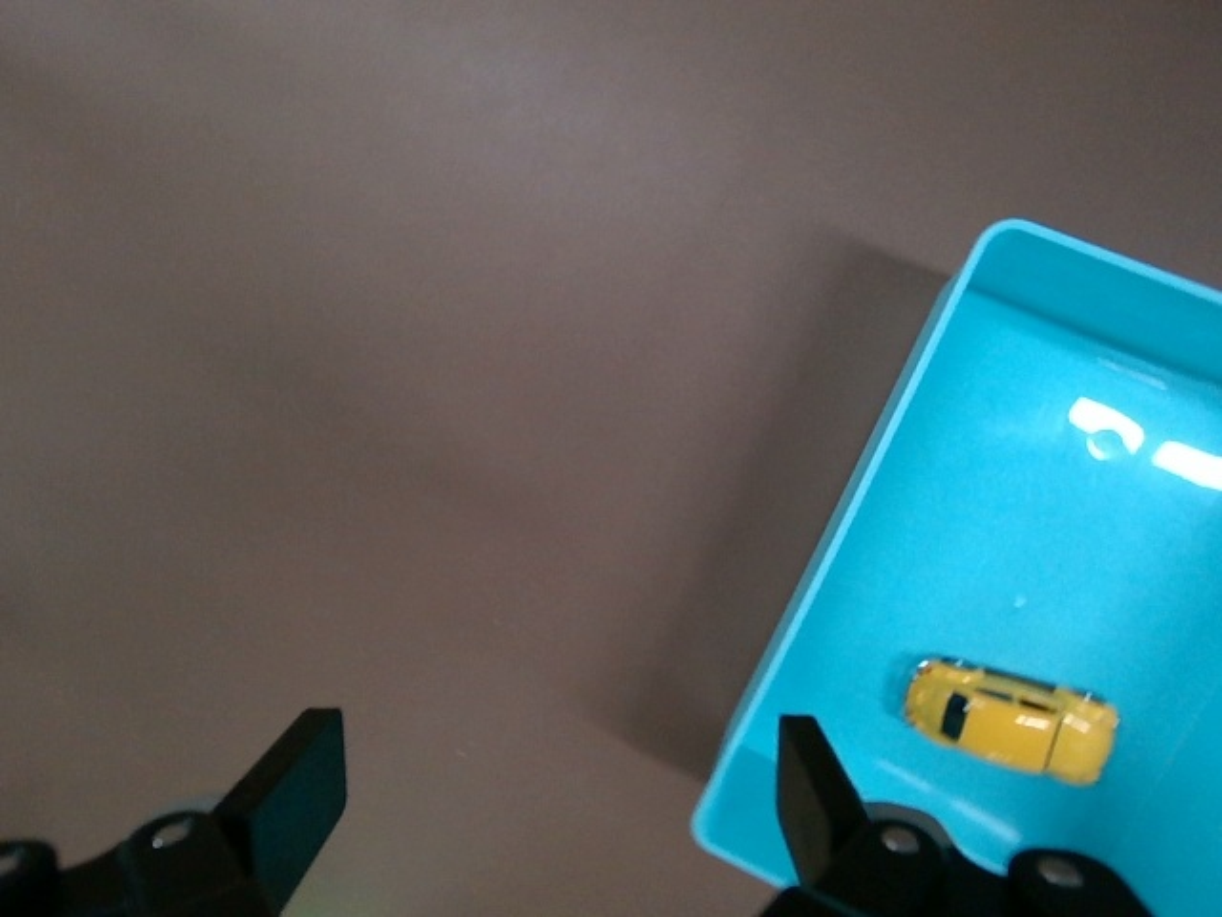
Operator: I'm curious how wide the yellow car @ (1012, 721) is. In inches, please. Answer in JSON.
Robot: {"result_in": 1.9}
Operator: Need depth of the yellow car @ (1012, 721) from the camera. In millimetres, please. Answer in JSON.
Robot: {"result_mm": 386}
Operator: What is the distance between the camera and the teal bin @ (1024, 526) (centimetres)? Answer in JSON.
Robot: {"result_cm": 40.7}
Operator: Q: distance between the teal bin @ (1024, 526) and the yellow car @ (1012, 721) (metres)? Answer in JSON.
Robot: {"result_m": 0.104}
